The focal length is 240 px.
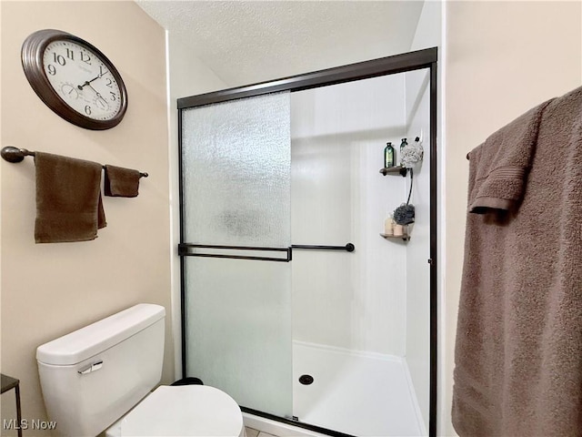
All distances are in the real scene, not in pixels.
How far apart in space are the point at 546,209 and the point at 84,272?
4.88ft

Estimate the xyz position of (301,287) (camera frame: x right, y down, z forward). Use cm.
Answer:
(9, 62, 220)

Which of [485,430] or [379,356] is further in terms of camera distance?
[379,356]

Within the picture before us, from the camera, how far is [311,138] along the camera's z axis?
84.2 inches

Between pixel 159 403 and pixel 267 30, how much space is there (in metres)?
2.00

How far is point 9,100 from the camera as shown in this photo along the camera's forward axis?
856 millimetres

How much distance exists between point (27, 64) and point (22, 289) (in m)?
0.82

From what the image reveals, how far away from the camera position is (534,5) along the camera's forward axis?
54 centimetres

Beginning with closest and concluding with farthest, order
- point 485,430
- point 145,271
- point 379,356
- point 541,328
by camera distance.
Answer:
point 541,328, point 485,430, point 145,271, point 379,356

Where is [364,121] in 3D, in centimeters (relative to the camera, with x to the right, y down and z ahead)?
(61, -80, 201)

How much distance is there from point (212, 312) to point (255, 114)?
1.24 metres

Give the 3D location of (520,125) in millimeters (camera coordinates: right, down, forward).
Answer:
(402, -163, 425)

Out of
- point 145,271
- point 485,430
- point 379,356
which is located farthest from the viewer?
point 379,356

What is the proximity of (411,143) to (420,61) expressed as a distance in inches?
23.3

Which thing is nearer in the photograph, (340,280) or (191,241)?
(191,241)

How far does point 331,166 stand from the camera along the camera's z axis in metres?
2.09

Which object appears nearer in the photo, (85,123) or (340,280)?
(85,123)

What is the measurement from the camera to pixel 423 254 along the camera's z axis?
1.36m

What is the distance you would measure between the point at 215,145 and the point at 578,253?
153 centimetres

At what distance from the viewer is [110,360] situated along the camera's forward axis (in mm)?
955

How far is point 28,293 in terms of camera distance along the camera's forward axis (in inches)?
35.2

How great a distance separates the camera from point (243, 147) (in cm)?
142

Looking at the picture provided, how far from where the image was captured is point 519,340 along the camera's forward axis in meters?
0.41
